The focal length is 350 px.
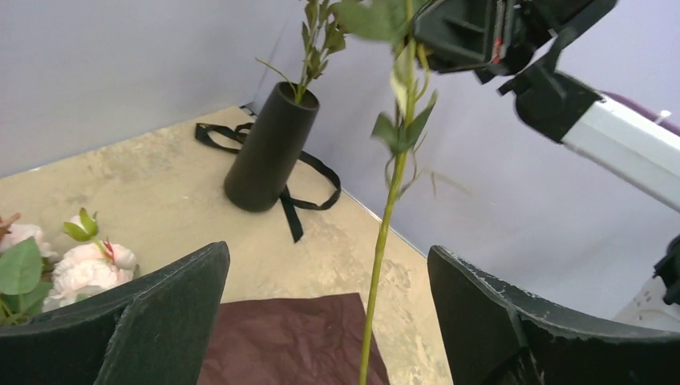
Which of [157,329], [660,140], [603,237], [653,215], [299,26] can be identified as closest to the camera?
[157,329]

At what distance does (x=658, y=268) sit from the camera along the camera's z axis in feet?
1.29

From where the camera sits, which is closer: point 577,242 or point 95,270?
point 95,270

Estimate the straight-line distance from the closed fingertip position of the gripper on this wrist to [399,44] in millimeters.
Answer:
170

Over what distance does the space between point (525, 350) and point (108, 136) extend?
62.5 cm

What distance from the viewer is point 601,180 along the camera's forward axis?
1.999ft

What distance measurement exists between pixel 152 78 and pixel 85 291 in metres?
0.35

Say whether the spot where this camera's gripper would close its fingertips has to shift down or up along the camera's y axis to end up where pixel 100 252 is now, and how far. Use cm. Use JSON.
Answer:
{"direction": "down", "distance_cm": 4.0}

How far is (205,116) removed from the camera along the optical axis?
706 mm

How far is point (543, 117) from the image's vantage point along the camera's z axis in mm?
339

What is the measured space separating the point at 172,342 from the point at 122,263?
35.8 cm

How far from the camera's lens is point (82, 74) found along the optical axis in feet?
1.43

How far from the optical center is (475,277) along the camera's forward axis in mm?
101

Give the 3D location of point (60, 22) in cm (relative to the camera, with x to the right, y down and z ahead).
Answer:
(-31.2, -18.9, 37.7)

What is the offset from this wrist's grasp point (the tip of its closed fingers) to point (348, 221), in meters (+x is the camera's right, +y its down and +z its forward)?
(0.016, 0.033, 0.564)

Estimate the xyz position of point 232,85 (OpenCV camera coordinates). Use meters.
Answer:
(-0.237, -0.230, 0.733)

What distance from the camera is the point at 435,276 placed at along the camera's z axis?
0.14 metres

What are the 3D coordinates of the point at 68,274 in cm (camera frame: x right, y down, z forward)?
(-26.7, 7.8, 33.1)

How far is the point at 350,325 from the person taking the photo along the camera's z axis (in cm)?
53.7

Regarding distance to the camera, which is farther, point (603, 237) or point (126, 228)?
point (603, 237)

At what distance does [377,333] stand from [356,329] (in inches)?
1.65

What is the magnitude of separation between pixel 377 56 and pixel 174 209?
468 mm

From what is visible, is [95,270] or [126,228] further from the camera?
[126,228]

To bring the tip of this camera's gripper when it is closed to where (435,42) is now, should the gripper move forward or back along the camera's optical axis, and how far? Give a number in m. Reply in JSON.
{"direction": "forward", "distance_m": 0.106}

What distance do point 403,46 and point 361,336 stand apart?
0.43 meters

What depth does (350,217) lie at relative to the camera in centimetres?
72.2

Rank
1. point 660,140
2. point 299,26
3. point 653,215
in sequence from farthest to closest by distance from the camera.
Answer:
1. point 299,26
2. point 653,215
3. point 660,140
